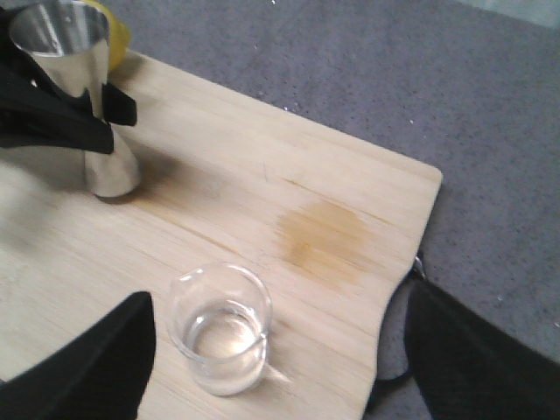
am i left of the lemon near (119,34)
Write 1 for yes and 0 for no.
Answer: 0
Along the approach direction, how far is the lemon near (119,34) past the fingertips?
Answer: 30.0 centimeters
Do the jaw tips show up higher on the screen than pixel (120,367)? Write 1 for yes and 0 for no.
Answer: 1
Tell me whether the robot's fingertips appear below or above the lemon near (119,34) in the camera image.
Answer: below
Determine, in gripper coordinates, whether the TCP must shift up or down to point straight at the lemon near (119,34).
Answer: up
